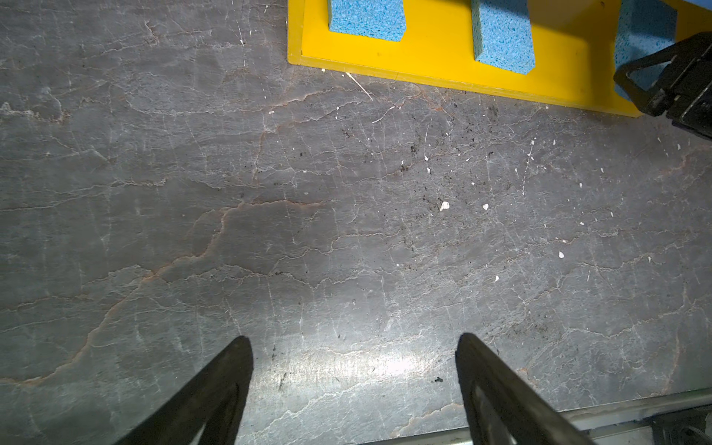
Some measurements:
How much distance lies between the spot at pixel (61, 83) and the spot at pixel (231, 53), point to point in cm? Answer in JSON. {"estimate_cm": 12.5}
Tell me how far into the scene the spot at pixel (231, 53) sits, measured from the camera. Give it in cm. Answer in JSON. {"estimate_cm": 22.6}
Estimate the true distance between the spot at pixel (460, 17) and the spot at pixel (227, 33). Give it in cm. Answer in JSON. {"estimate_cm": 25.7}
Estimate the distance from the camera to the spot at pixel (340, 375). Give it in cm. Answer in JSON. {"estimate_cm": 20.5}
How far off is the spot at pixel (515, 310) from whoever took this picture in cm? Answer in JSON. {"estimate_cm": 26.0}
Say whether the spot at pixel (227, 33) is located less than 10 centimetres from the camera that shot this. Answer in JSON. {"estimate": false}
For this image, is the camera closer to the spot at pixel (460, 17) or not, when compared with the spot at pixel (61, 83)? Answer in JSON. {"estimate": false}
